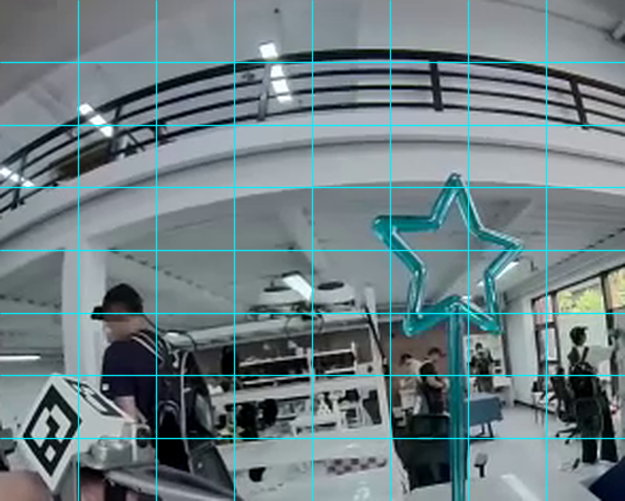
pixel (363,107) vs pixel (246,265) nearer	Pixel (363,107)
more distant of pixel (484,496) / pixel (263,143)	Pixel (263,143)
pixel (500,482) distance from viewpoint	0.86 metres
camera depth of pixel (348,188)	2.31 metres
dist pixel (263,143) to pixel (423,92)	1.35 metres
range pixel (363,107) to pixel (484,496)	2.75 metres
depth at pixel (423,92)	2.67 metres
